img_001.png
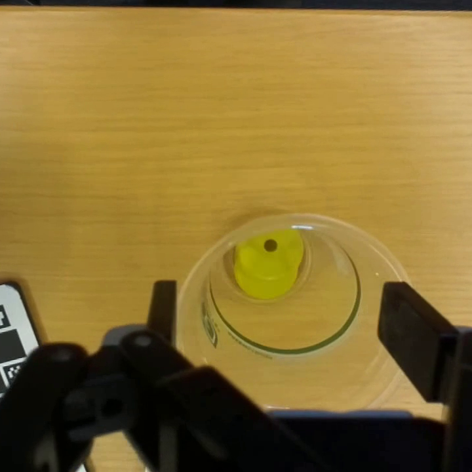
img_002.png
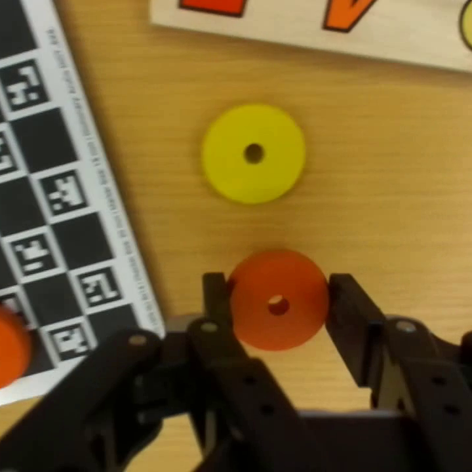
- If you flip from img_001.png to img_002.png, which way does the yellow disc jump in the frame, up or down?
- up
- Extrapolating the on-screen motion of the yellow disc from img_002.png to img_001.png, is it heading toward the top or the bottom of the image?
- the bottom
